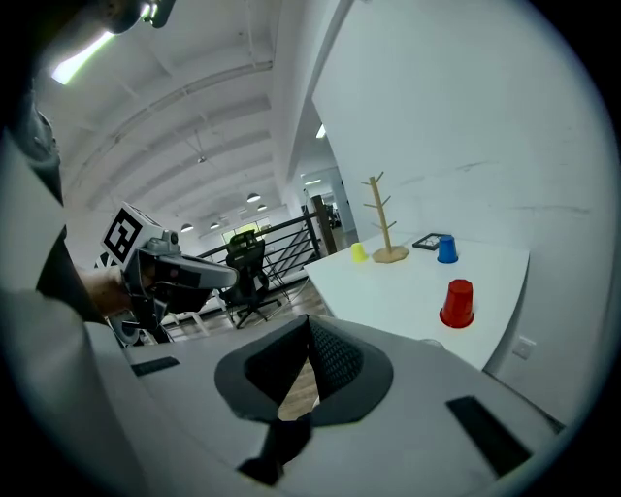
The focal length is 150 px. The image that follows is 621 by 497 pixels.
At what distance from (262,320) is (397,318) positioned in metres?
1.764

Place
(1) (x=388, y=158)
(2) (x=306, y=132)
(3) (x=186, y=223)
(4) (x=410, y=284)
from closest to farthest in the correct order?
(4) (x=410, y=284) → (1) (x=388, y=158) → (2) (x=306, y=132) → (3) (x=186, y=223)

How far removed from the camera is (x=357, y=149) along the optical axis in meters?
0.879

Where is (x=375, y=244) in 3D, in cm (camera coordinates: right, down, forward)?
(37.2, -1.8, 79.6)

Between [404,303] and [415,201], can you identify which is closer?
[404,303]

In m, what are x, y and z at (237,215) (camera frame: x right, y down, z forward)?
(-2.629, -1.154, 4.860)

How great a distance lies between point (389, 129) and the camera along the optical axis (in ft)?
1.890

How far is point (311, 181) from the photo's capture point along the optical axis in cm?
429.4

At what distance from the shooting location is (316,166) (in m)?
4.110

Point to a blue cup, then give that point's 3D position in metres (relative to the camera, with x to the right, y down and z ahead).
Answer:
[446,249], at (0.438, 0.009, 0.372)

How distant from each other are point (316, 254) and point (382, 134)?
7.325ft

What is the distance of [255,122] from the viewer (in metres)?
2.699

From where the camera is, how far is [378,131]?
64.5 cm

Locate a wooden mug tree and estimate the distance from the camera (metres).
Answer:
[390, 254], 0.579 metres

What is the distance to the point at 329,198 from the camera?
459.3 cm

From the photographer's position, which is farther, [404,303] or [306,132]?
[306,132]

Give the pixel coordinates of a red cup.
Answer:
(456, 304)

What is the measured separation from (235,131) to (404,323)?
4.271 metres

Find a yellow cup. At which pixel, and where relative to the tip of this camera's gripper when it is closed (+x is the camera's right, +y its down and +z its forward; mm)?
[359,253], offset (227, -23, 537)

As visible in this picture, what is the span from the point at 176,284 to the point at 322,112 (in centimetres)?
156.1

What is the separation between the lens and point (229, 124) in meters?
2.379
